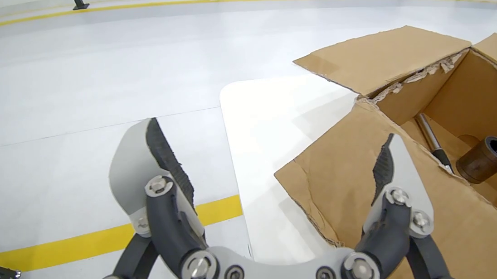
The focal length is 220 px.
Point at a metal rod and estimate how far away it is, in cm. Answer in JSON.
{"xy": [80, 5], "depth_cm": 202.4}
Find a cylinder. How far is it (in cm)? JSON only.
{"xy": [491, 155], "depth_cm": 30.9}
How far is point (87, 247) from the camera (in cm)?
79.2
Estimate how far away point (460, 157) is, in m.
0.38
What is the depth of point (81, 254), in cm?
77.3
